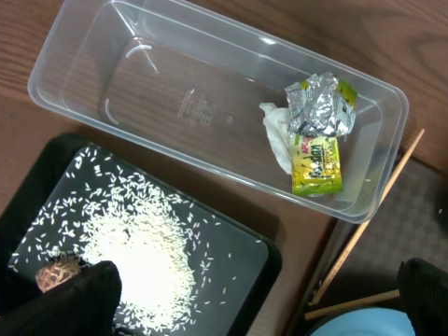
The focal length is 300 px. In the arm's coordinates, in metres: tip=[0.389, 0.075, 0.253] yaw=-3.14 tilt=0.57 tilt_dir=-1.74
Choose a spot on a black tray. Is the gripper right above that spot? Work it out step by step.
Black tray: pixel (0, 288)
Spot straight below the gripper: (235, 220)
Gap right in the image ≈ -0.243 m
Gap up in the image ≈ -0.073 m
Image right, in the arm's axes = (cos(yaw), sin(yaw)) = (cos(-3.14), sin(-3.14)) = (-1.000, -0.002)
Image up, in the arm's axes = (-sin(yaw), cos(yaw)) = (0.002, -1.000)
Move = gap right * image right + gap up * image up = -0.243 * (-1.000, -0.002) + (-0.073) * (0.002, -1.000) = (0.243, 0.073) m
Target = tip + move = (0.389, 0.075) + (0.243, 0.073) = (0.632, 0.148) m
Length of the move = sqrt(0.243^2 + 0.073^2) = 0.254 m
Lined up (within 0.02 m)? 0.254 >= 0.02, so no
